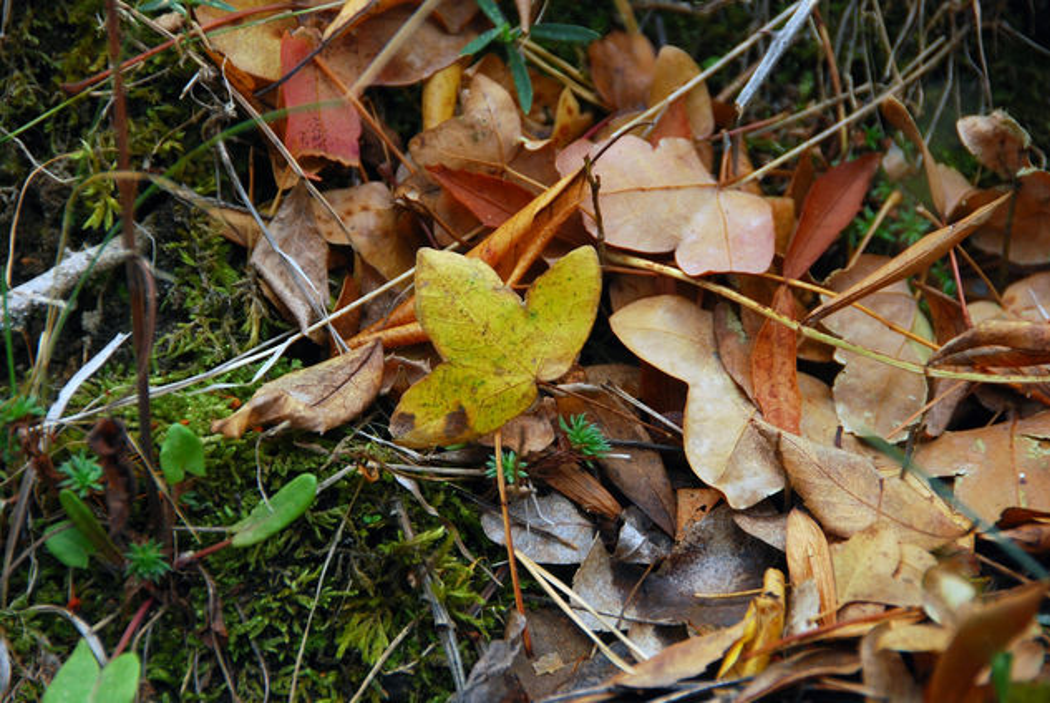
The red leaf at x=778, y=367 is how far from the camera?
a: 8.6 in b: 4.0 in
a: 8.6 in
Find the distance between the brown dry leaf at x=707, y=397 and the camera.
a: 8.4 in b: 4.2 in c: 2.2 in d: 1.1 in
a: 8.4 in
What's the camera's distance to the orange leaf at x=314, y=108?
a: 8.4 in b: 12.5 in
a: 8.4 in
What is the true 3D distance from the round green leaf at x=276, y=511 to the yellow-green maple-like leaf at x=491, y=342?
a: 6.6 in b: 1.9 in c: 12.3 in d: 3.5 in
b: 1.9 in
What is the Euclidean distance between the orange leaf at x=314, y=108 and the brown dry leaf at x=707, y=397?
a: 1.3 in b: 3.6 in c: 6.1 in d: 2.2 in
b: 3.6 in
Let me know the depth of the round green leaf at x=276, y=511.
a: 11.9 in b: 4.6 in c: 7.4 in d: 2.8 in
c: 7.4 in
